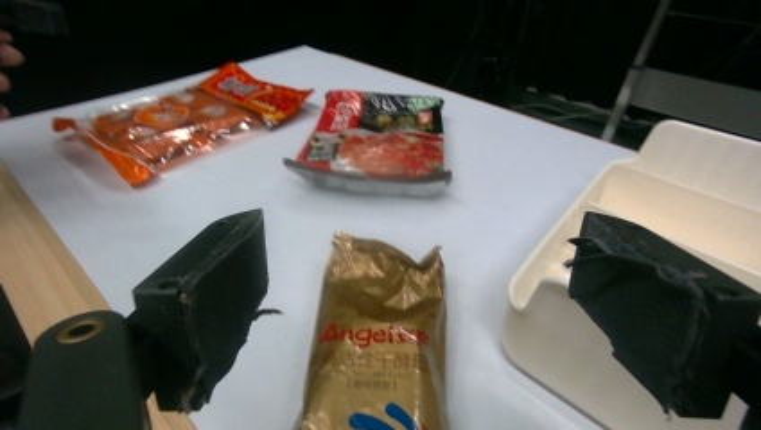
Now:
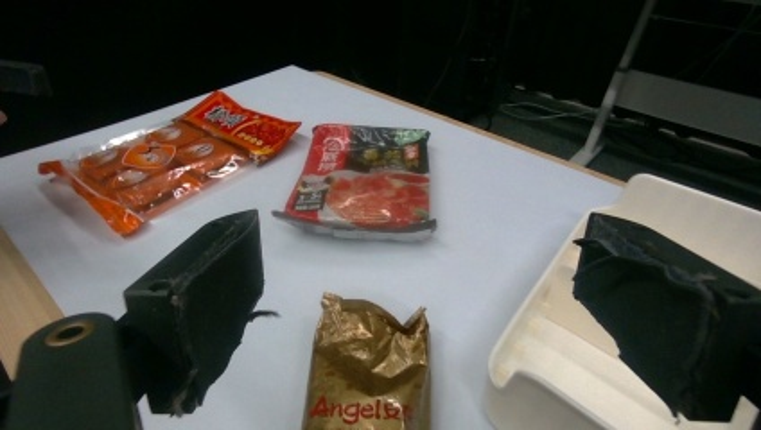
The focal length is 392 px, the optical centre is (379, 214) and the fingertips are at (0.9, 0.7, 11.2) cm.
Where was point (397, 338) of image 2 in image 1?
[411, 274]
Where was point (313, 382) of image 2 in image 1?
[322, 312]
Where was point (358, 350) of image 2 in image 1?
[370, 286]
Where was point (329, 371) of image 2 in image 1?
[339, 302]
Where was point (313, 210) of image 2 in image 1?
[325, 160]
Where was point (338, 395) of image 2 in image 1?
[348, 321]
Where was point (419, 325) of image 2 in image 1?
[433, 263]
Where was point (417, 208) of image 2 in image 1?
[431, 161]
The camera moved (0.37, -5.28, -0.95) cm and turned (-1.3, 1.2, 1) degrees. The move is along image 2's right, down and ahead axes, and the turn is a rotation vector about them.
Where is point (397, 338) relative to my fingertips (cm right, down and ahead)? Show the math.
Same point in image 1: (411, 274)
Lens distortion: small
Without the rotation = (411, 274) rotated by (1.3, -1.2, -1) degrees = (404, 264)
Shift in y = 264 - 338 = -74 px
Pixels from centre = 264 - 214 = 50 px
Depth = (focal length * move down - pixels from centre * move ahead) / shift = (392 * (-5.28) - 50 * (-0.95)) / (-74) = (-2069.76 - (-47.5)) / (-74) = -2022.26 / (-74) = 27.3 cm
Right of the camera = (x - centre x) * depth / focal length = (397 - 379) * 27.3 / 392 = 1.3 cm
Down from the camera = (y - centre y) * depth / focal length = (338 - 214) * 27.3 / 392 = 8.6 cm
From the fingertips = (right, down, depth) - fingertips = (1.3, 8.6, 27.3) - (0.9, 0.7, 11.2) = (0.4, 7.9, 16.1) cm
Between the fingers? no
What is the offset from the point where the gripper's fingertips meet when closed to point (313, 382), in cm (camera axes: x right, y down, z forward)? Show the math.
Same point in image 1: (322, 312)
Lens distortion: small
Without the rotation = (322, 312) rotated by (1.3, -1.2, -1) degrees = (316, 304)
Shift in y = 304 - 382 = -78 px
Pixels from centre = 304 - 214 = 90 px
Depth = (focal length * move down - pixels from centre * move ahead) / shift = (392 * (-5.28) - 90 * (-0.95)) / (-78) = (-2069.76 - (-85.5)) / (-78) = -1984.26 / (-78) = 25.4 cm
Right of the camera = (x - centre x) * depth / focal length = (313 - 379) * 25.4 / 392 = -4.3 cm
Down from the camera = (y - centre y) * depth / focal length = (382 - 214) * 25.4 / 392 = 10.9 cm
From the fingertips = (right, down, depth) - fingertips = (-4.3, 10.9, 25.4) - (0.9, 0.7, 11.2) = (-5.2, 10.2, 14.2) cm
Between the fingers? no
